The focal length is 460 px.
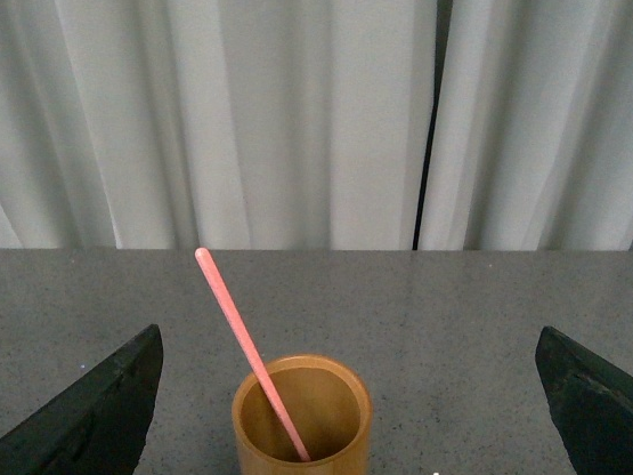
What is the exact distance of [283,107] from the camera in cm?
57.8

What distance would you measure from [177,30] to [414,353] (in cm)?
45.3

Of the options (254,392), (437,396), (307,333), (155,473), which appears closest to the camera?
(254,392)

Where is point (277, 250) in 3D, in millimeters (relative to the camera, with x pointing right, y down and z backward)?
(-58, 19, -673)

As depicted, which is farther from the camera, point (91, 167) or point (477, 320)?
point (91, 167)

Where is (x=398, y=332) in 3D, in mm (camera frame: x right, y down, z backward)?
(92, 108, -516)

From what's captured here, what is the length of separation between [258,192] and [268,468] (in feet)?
1.42

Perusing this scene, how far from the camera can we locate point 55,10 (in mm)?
482

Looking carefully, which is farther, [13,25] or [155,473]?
[13,25]

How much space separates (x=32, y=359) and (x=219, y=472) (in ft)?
0.85

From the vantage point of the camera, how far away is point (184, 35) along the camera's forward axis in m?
0.52

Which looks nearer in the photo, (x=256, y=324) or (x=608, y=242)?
(x=256, y=324)

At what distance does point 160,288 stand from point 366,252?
292 mm

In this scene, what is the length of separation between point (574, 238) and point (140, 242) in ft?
2.18

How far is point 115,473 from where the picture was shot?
79 millimetres

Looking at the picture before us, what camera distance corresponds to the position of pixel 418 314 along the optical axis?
1.787 ft

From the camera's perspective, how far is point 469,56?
528 mm

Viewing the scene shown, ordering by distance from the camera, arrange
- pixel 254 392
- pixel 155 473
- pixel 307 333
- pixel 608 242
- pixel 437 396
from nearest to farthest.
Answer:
pixel 254 392
pixel 155 473
pixel 437 396
pixel 307 333
pixel 608 242

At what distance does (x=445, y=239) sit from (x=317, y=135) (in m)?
0.24

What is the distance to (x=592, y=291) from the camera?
0.59 metres

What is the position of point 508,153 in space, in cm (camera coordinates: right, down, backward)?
(26.1, -11.4, -62.3)

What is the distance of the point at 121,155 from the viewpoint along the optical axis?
58.9cm

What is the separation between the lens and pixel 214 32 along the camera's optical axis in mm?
508
